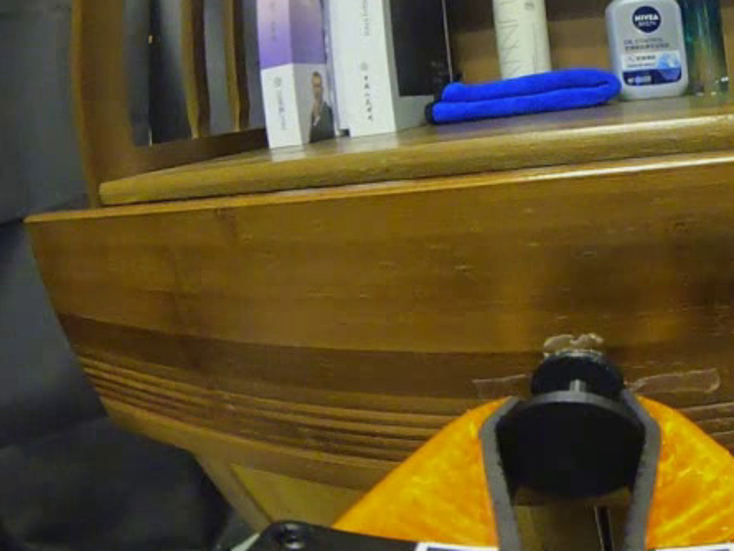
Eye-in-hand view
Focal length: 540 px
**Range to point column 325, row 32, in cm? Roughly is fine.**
The camera is 38 cm from point column 325, row 32.

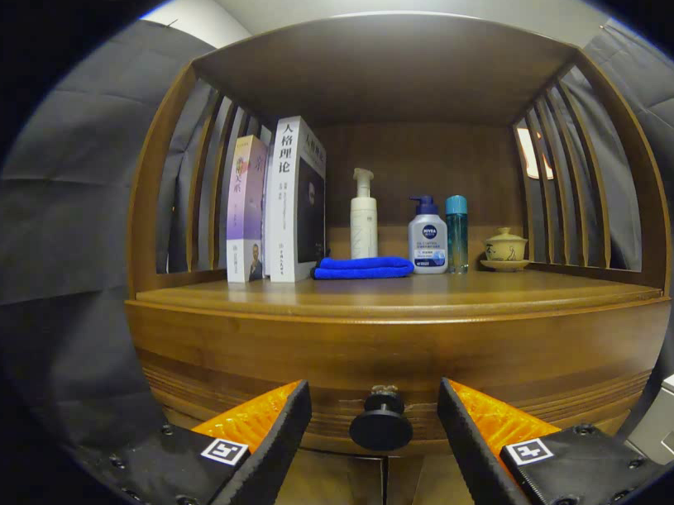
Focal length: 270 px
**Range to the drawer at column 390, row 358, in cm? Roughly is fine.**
The camera is 16 cm from the drawer at column 390, row 358.

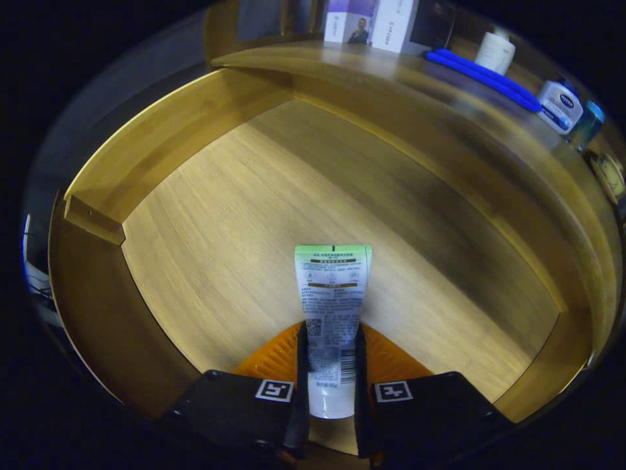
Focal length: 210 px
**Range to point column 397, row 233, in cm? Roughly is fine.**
The camera is 17 cm from point column 397, row 233.

